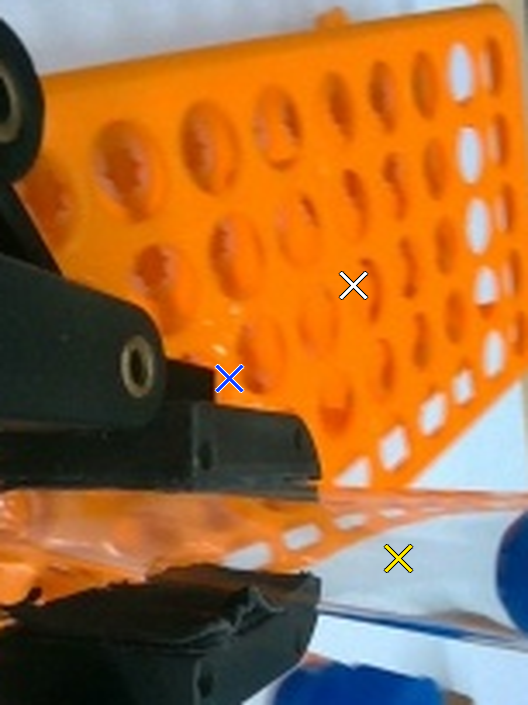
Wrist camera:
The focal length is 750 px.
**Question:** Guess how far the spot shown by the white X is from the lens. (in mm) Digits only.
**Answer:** 199

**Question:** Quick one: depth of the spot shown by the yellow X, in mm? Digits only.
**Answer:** 67

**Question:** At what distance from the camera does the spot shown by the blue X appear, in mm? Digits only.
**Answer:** 165

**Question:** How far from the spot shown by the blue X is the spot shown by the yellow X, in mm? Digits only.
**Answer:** 101

